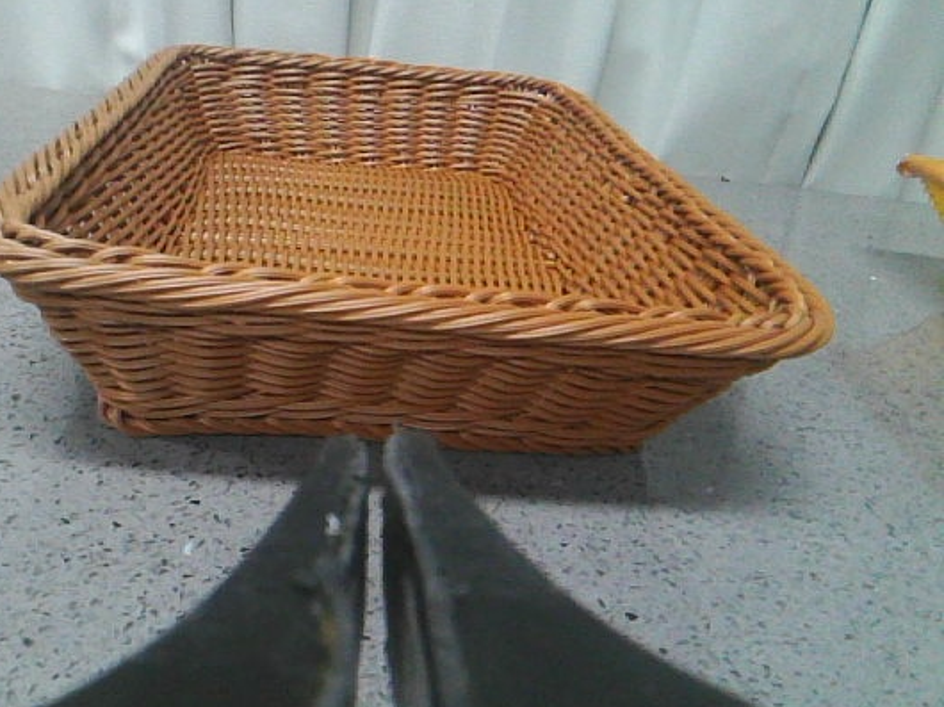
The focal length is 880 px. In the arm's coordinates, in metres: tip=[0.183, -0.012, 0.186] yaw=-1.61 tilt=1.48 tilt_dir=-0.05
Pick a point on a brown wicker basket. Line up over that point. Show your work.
Brown wicker basket: at (269, 243)
Going straight down, the gripper lands: below the image
Error right in the image ≈ -0.030 m
Error up in the image ≈ 0.267 m
Image right, in the arm's axes = (cos(yaw), sin(yaw)) = (cos(-1.61), sin(-1.61)) = (-0.039, -0.999)
Image up, in the arm's axes = (-sin(yaw), cos(yaw)) = (0.999, -0.039)
Move = error right × image right + error up × image up = -0.030 × (-0.039, -0.999) + 0.267 × (0.999, -0.039) = (0.268, 0.020) m
Target = tip + move = (0.183, -0.012) + (0.268, 0.020) = (0.451, 0.008) m
Length of the move = √(0.268² + 0.020²) = 0.269 m
Already lined up (within 0.02 m)? 0.269 ≥ 0.02, so no
